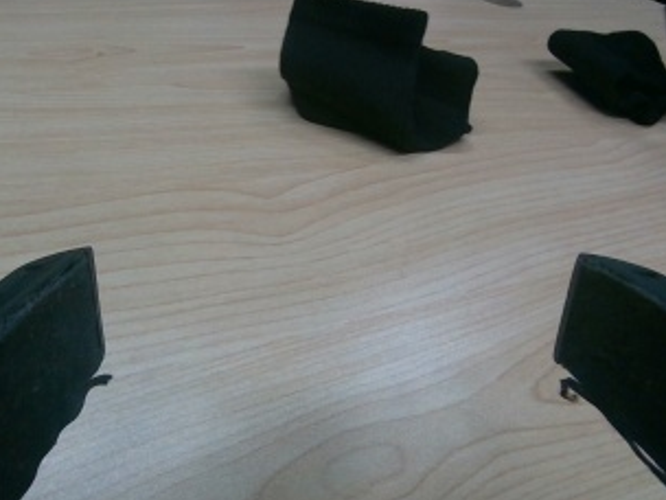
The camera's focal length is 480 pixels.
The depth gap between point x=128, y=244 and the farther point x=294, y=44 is 7.2 centimetres.
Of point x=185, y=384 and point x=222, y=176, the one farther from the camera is point x=222, y=176.
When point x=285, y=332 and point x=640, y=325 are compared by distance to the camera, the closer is point x=640, y=325.
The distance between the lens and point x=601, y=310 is 8.6 centimetres.
